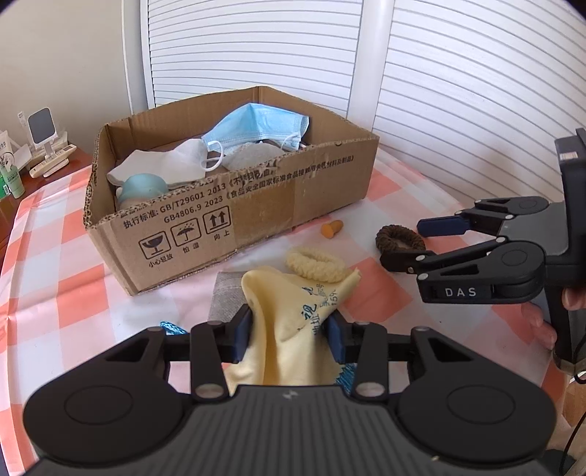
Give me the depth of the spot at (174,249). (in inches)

~7.3 inches

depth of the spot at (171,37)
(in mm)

~566 millimeters

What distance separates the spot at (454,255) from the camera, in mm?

~158 millimeters

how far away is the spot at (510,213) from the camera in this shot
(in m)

~0.171 meters

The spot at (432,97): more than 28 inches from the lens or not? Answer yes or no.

No

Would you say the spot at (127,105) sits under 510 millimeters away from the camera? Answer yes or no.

No

